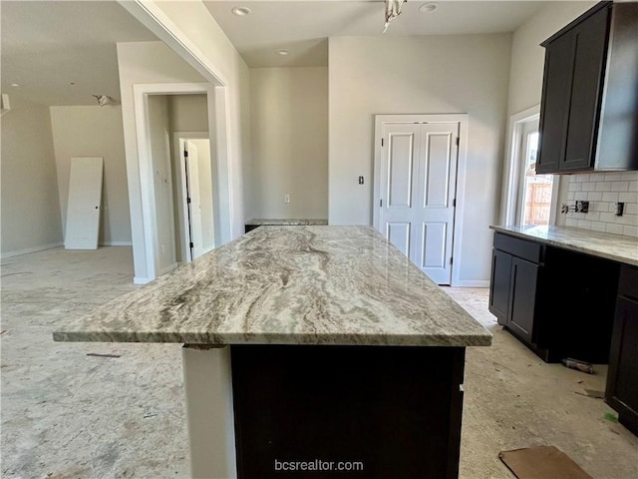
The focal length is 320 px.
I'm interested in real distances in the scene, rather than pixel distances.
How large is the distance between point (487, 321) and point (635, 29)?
2399mm

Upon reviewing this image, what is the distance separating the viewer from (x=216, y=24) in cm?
349

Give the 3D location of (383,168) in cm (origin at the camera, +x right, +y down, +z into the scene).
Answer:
(80, -88, 402)

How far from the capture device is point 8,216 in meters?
5.93

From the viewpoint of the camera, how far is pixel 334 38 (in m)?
3.85

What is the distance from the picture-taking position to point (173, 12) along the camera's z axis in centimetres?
249

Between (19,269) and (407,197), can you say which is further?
(19,269)

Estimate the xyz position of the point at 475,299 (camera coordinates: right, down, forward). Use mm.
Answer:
(1786, 690, 3705)

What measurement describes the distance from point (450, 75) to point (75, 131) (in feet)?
23.9

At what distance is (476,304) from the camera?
3.54 meters

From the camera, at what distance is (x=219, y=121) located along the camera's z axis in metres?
3.73

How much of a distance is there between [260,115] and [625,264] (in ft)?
14.4

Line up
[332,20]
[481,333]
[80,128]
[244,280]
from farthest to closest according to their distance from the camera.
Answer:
[80,128] → [332,20] → [244,280] → [481,333]

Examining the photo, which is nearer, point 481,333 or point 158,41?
point 481,333

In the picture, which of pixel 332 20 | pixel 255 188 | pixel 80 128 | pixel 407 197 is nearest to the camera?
pixel 332 20

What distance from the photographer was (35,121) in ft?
20.9

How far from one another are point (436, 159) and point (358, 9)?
184 centimetres

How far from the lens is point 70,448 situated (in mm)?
1591

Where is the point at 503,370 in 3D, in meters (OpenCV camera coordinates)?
(1.29, 0.92, 2.27)

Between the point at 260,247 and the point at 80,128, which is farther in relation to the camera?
the point at 80,128

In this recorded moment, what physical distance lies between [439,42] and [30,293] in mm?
5760

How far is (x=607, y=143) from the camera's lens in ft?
7.02

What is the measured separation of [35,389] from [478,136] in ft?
15.6
